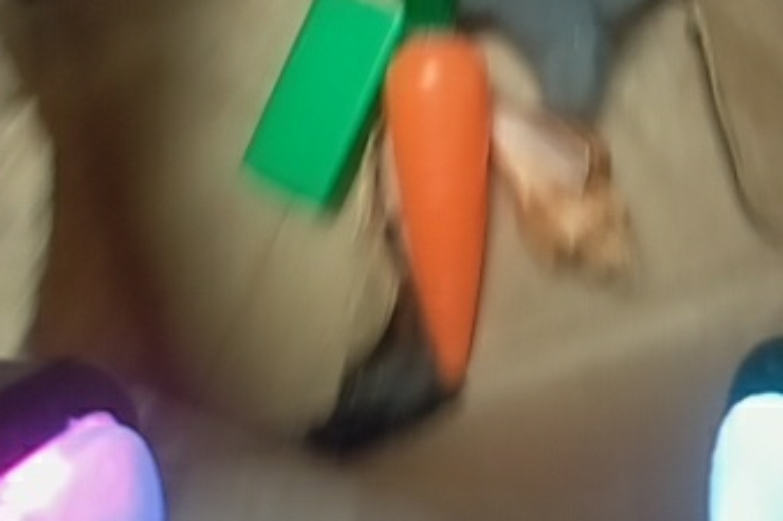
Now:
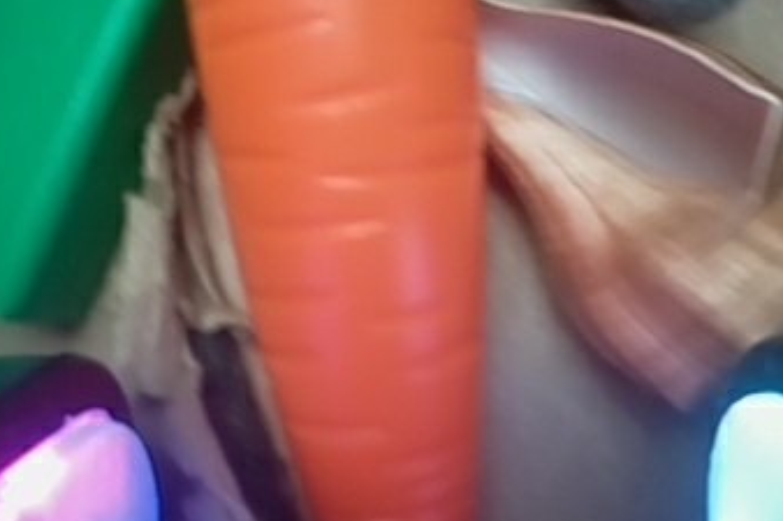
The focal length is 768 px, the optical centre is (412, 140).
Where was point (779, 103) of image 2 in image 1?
[592, 156]
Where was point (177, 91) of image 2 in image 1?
[376, 127]
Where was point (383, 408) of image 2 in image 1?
[446, 249]
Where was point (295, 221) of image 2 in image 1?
[420, 187]
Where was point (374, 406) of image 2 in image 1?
[443, 248]
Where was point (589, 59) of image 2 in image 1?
[534, 127]
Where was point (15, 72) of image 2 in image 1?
[322, 124]
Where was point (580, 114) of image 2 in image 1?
[529, 148]
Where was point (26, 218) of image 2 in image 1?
[327, 177]
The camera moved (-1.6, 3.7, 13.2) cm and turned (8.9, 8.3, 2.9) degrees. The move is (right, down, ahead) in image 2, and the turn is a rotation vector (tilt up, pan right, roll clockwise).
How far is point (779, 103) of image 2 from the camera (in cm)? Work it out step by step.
Same point in image 1: (592, 156)
Lens distortion: small
Without the rotation = (592, 156) rotated by (-8.9, -8.3, -2.9) degrees = (483, 269)
Shift in x = 483 - 779 = -296 px
Pixels from centre = 483 - 412 = 71 px
Depth = (focal length × move right - pixels from centre × move ahead) / shift = (768 × (-1.6) - 71 × 13.2) / (-296) = (-1228.8 - 937.2) / (-296) = -2166 / (-296) = 7.3 cm
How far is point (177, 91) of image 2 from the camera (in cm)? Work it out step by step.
Same point in image 1: (376, 127)
Lens distortion: small
Without the rotation = (376, 127) rotated by (-8.9, -8.3, -2.9) degrees = (264, 253)
Shift in y = 253 - 91 = 162 px
Pixels from centre = 253 - 140 = 113 px
Depth = (focal length × move down - pixels from centre × move ahead) / shift = (768 × 3.7 - 113 × 13.2) / 162 = (2841.6 - 1491.6) / 162 = 1350 / 162 = 8.3 cm
